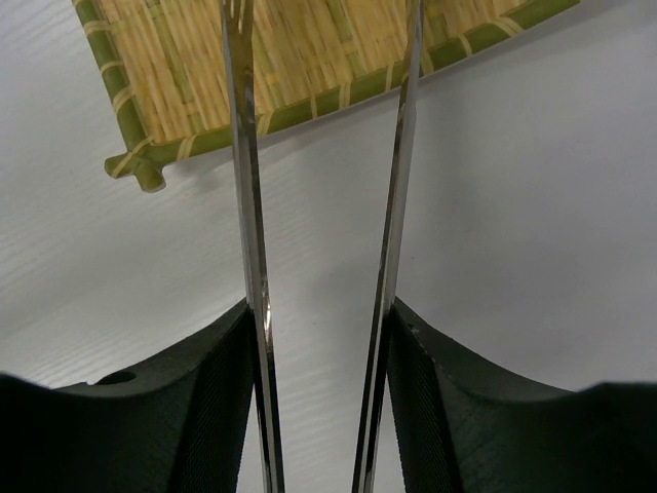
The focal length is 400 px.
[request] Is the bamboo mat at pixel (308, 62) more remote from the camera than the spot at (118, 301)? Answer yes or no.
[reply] no
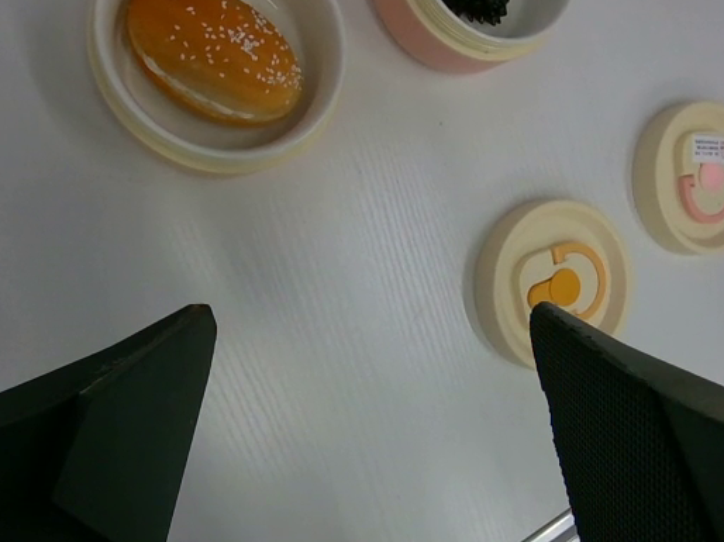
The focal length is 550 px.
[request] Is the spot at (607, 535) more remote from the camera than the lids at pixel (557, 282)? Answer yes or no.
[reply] no
